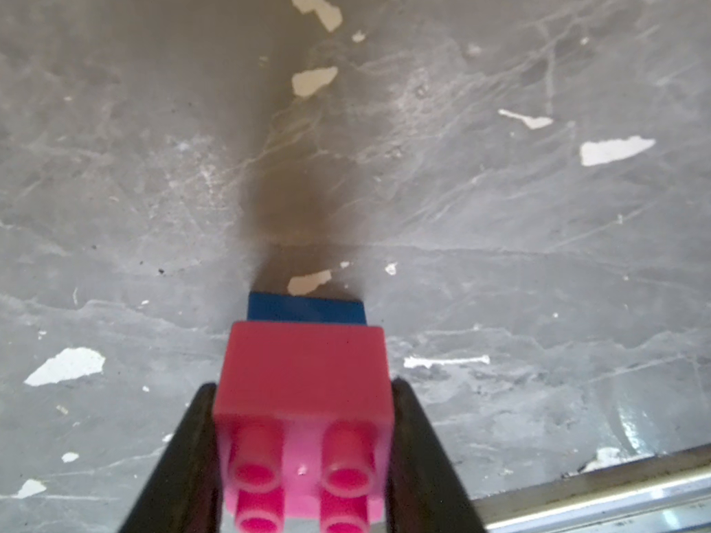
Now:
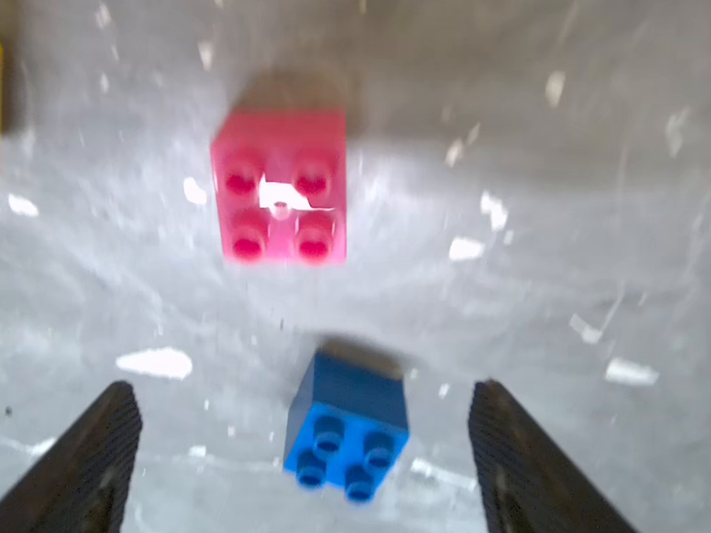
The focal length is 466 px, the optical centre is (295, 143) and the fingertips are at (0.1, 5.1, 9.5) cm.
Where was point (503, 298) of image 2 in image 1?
[398, 120]
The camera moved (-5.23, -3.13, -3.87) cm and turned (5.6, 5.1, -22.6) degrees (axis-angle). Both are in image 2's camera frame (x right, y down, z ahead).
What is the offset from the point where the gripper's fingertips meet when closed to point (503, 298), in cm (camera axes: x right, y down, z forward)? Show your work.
Same point in image 1: (398, 120)
Lens distortion: small
Without the rotation = (398, 120) rotated by (-5.6, -5.1, 22.6) degrees = (349, 197)
Shift in x = 349 - 503 = -154 px
Pixels from centre = 349 - 295 = 54 px
Depth = (focal length * move right - pixels from centre * move ahead) / shift = (466 * (-5.23) - 54 * (-3.87)) / (-154) = (-2437.18 - (-208.98)) / (-154) = -2228.2 / (-154) = 14.5 cm
Right of the camera: about 6.5 cm
Down from the camera: about 4.5 cm
From the fingertips = (right, down, depth) - fingertips = (6.5, 4.5, 14.5) - (0.1, 5.1, 9.5) = (6.4, -0.6, 5.0) cm
Is that point where the fingertips would close? no
